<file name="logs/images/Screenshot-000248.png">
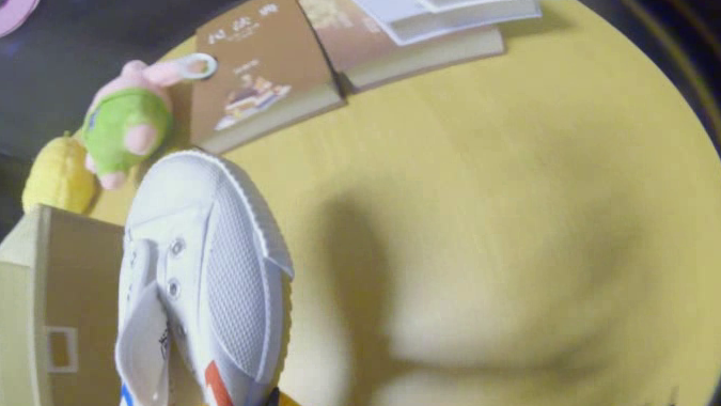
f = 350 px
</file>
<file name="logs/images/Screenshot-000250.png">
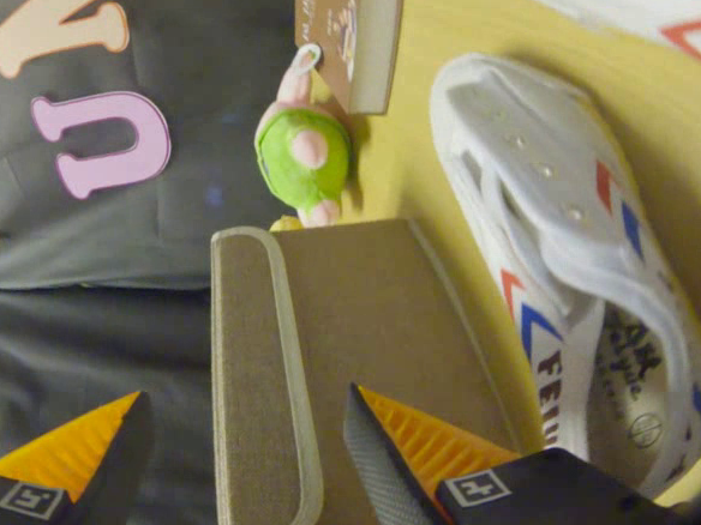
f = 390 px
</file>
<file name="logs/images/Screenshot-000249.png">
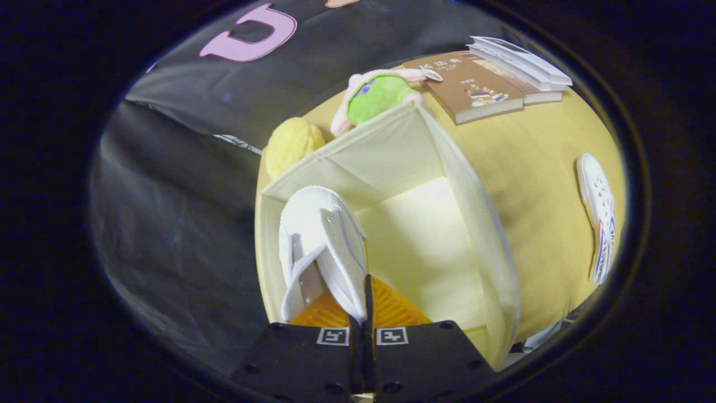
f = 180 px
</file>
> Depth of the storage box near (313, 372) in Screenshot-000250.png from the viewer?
20.4 centimeters
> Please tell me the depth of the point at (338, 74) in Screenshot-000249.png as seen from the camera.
45.6 centimeters
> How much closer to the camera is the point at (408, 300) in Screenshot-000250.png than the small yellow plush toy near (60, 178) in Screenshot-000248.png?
14.8 centimeters
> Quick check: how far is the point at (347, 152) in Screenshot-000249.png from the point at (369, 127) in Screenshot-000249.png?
3.8 centimeters
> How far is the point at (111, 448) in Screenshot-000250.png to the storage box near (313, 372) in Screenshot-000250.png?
12.7 centimeters
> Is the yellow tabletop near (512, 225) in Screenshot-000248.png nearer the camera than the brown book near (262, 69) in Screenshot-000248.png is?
Yes
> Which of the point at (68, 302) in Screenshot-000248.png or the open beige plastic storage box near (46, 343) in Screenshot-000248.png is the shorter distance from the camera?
The open beige plastic storage box near (46, 343) in Screenshot-000248.png
